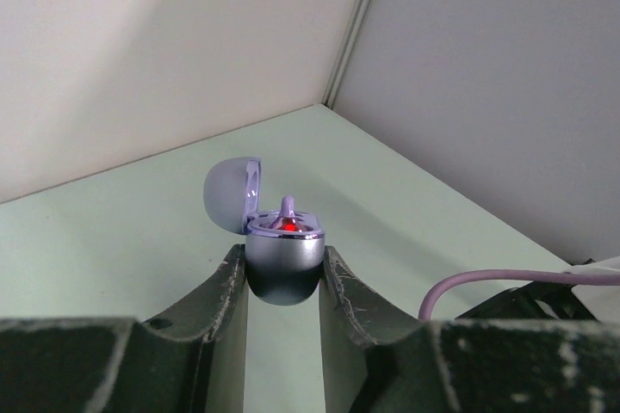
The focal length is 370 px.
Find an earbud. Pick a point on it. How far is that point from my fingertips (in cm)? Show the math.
Where the fingertips would meet: at (288, 254), depth ≈ 14.9 cm
Earbud: at (283, 231), depth ≈ 11.9 cm
Forward = object depth - fingertip depth = 11.9 - 14.9 = -3.0 cm
Right of the fingertips ≈ -0.1 cm
Down from the fingertips ≈ -1.1 cm
Distance = √(forward² + right² + down²) = √((-3.0)² + (-0.1)² + (-1.1)²) = 3.2 cm
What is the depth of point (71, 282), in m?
0.462
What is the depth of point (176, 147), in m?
0.715
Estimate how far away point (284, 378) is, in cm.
44.1
